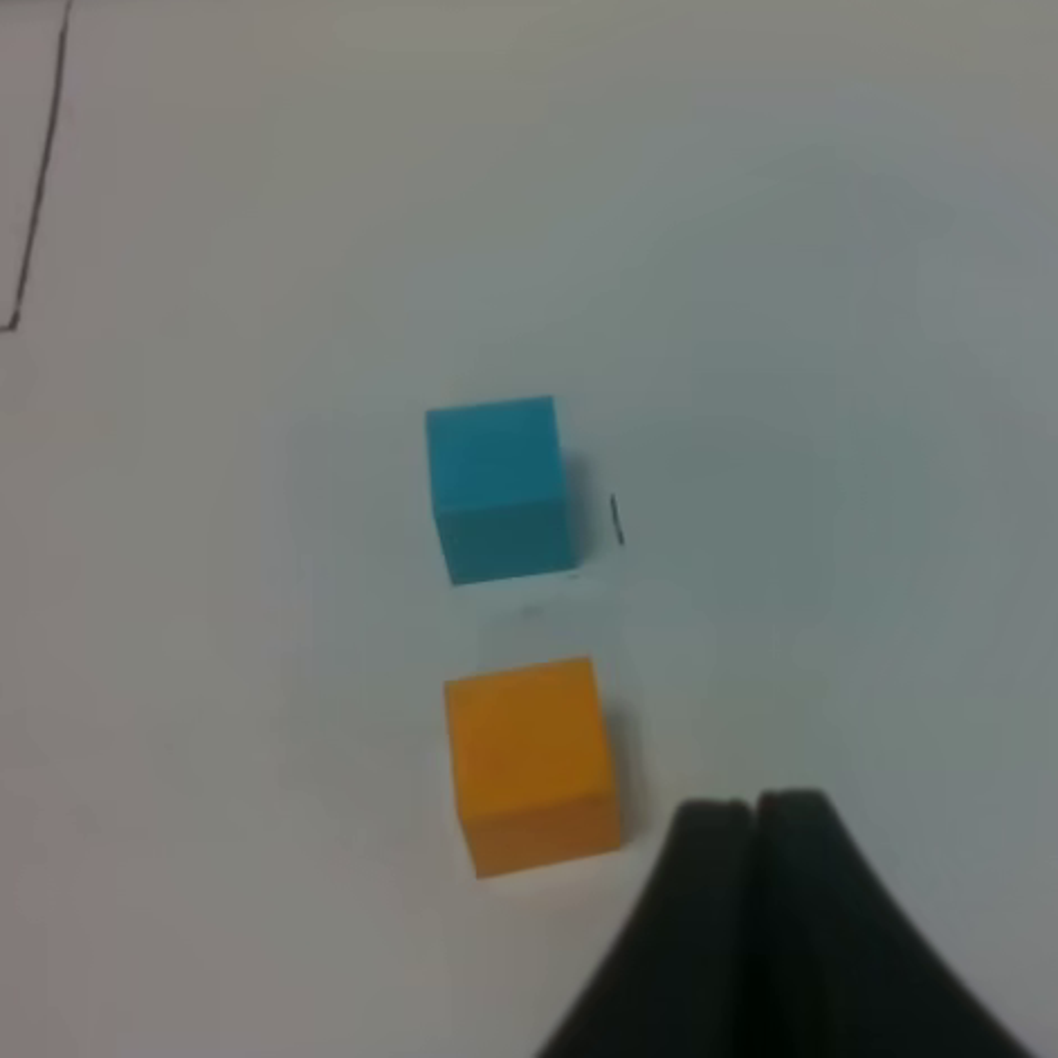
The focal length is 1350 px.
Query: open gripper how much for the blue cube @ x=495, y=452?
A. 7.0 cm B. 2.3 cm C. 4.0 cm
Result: C.
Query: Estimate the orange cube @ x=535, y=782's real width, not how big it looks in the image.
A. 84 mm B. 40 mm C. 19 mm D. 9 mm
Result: B.
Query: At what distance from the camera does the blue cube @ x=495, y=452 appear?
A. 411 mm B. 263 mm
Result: A.
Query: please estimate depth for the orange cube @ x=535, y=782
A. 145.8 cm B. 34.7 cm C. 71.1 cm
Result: B.
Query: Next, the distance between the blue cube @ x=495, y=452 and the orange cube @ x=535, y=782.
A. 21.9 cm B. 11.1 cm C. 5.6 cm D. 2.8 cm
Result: B.
